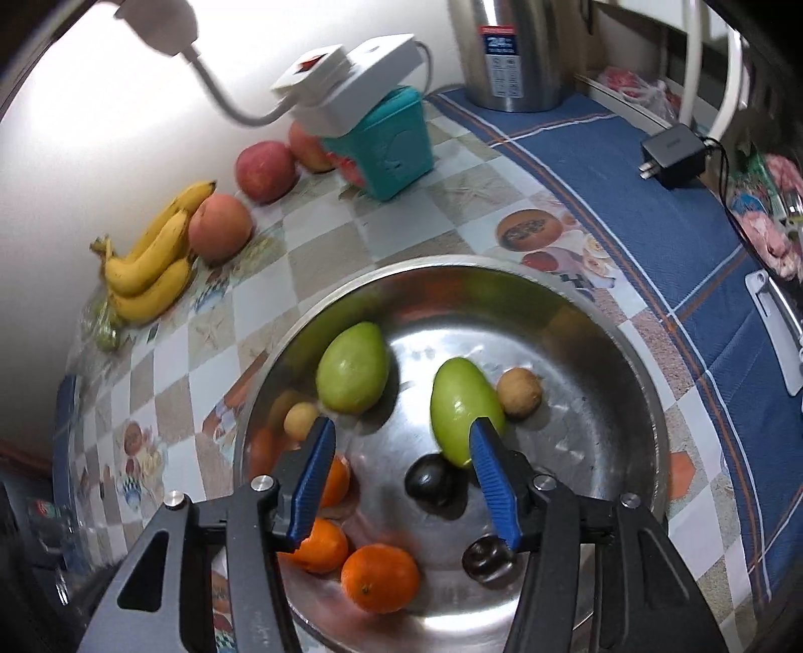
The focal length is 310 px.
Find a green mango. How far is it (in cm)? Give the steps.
Position in the image: (464, 395)
Edges: (434, 434), (488, 383)
Size in the image = √((488 − 434)² + (434 − 383)²) = 74 px
True size ≈ 3.4 cm
Depth = focal length × true size / size in the image = 310 × 3.4 / 74 = 14.2 cm
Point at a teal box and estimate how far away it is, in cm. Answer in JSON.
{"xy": [386, 152], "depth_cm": 20.4}
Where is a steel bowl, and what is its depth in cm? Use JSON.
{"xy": [597, 429], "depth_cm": 13.7}
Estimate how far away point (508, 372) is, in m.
0.148
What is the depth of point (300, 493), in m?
0.071
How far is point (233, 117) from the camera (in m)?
0.116
